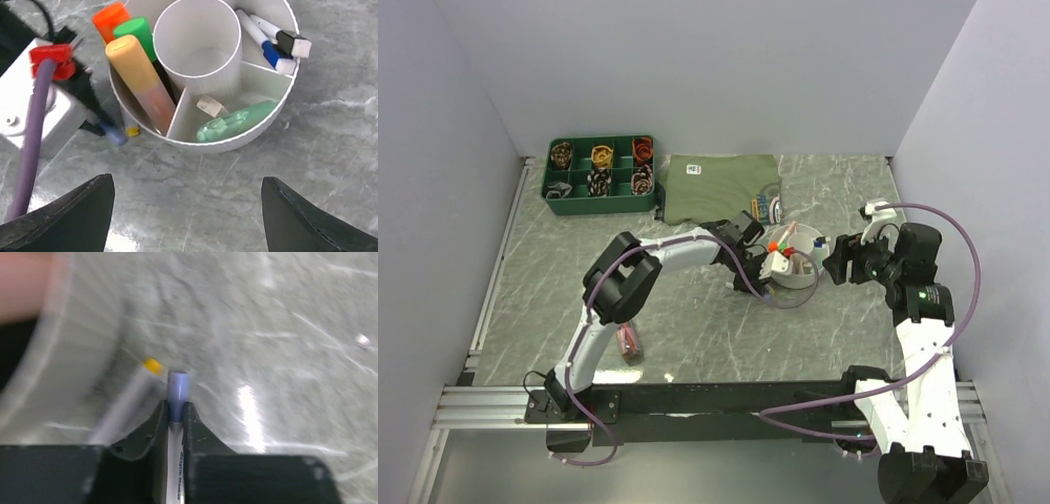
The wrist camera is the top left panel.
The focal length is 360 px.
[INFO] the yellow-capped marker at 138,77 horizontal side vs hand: Left
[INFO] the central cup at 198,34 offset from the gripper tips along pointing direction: 7.3 inches
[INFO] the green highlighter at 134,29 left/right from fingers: Left by 1.6 inches
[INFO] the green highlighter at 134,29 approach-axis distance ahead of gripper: 5.5 inches
